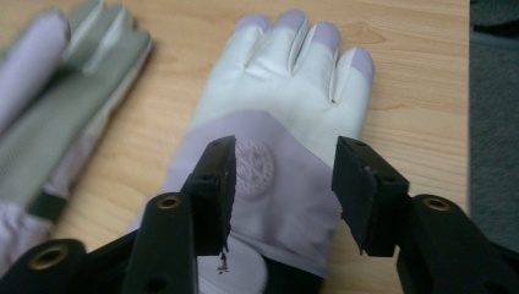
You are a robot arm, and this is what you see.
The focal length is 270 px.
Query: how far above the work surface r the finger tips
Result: The tips are 6.0 centimeters up.
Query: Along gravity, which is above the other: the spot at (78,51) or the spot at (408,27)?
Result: The spot at (78,51) is higher.
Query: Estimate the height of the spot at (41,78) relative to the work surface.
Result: It's 4.4 centimeters up.
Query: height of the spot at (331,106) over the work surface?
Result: Its height is 2.1 centimeters.
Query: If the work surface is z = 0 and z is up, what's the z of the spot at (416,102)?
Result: It's 0.0 centimeters up.
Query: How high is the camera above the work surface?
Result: The camera is at 16.4 centimeters.
